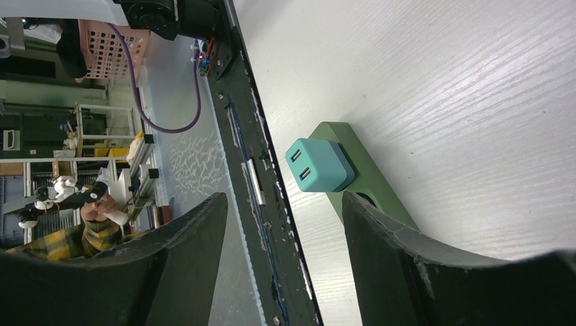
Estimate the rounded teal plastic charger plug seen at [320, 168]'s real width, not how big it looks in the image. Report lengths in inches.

I'd estimate 2.0 in.

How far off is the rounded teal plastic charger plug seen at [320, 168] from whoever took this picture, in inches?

Roughly 8.8 in.

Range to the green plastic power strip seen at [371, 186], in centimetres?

Looks like 24.2 cm.

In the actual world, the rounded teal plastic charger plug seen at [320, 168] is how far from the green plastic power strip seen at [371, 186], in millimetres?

Close to 50 mm.

